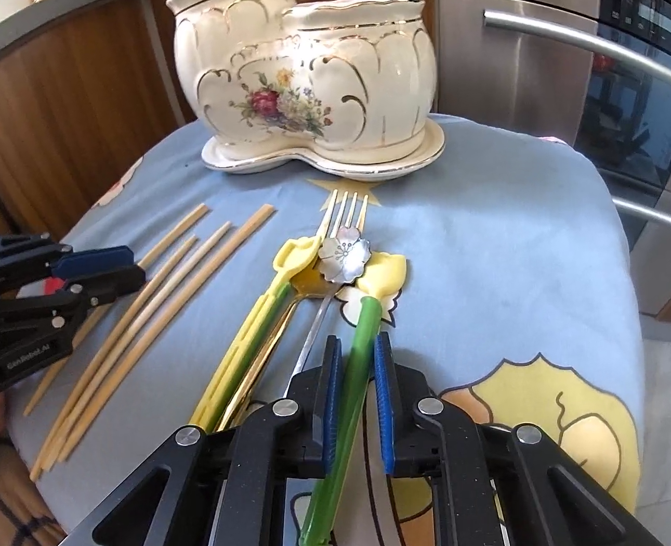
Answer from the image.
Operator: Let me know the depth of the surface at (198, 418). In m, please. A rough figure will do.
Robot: 0.11 m
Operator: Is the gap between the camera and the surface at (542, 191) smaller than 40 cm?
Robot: Yes
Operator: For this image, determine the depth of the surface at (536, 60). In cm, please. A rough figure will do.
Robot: 27 cm
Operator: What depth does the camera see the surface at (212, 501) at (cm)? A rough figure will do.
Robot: 6 cm
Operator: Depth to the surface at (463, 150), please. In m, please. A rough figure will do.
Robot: 0.21 m
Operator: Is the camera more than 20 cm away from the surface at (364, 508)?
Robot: No
